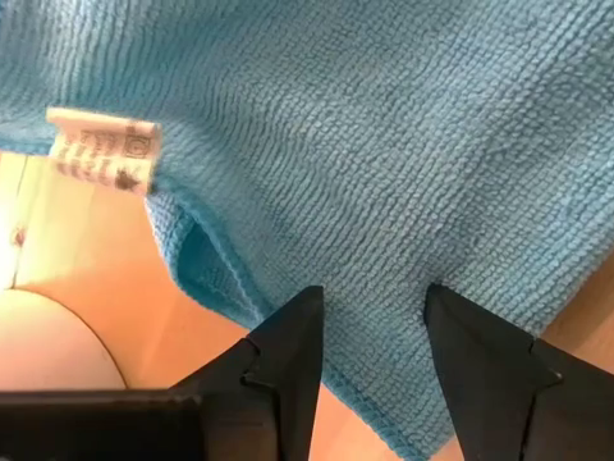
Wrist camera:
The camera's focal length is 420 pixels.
Input: What's the distance to point 540,333 from the camera position?
1. 9.4 centimetres
2. 5.5 centimetres
Output: 1. 9.4 centimetres
Input: Point 421,112 vs point 140,261, which is nearer the lens?
1. point 140,261
2. point 421,112
Output: 2. point 421,112
Input: Depth reading at point 321,182?
1. 5.1 centimetres
2. 10.8 centimetres
Output: 2. 10.8 centimetres
Input: How far from the camera would you say point 326,372 is?
1. 25.0 centimetres
2. 11.5 centimetres
Output: 2. 11.5 centimetres
Input: what is distance of point 74,292 to the camera
1. 8.3 centimetres
2. 16.1 centimetres
3. 4.3 centimetres
Output: 2. 16.1 centimetres
Input: Depth to point 371,261, please.
1. 18.1 centimetres
2. 10.6 centimetres
Output: 2. 10.6 centimetres
Input: how far between point 326,372 and point 74,292
1. 10.3 centimetres
2. 31.9 centimetres
3. 21.9 centimetres
4. 15.1 centimetres
Output: 1. 10.3 centimetres
Input: Give an estimate of the distance between point 540,333 and point 421,112.
1. 19.2 centimetres
2. 10.8 centimetres
3. 3.4 centimetres
4. 6.0 centimetres
Output: 4. 6.0 centimetres
